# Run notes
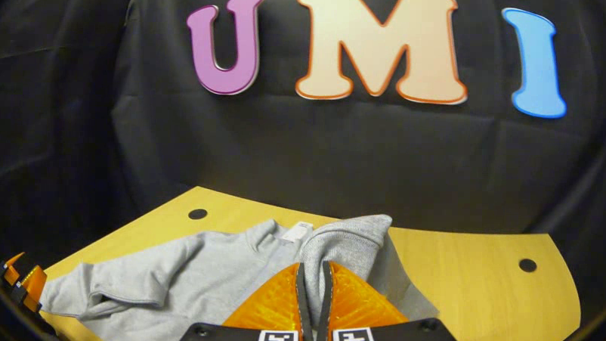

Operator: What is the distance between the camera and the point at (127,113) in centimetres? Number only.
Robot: 71.2
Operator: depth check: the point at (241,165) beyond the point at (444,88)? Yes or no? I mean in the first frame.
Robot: Yes
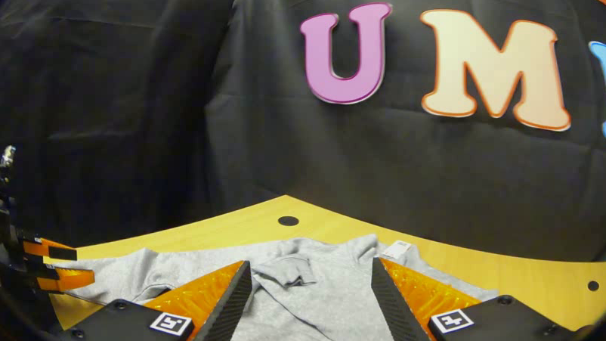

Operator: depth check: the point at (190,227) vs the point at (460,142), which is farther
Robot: point at (190,227)
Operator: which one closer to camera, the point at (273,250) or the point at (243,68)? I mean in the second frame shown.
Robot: point at (273,250)
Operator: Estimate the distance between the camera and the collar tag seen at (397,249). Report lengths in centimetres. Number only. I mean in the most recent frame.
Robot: 49.1
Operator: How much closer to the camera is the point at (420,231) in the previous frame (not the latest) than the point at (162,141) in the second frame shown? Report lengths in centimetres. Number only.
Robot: 31.2
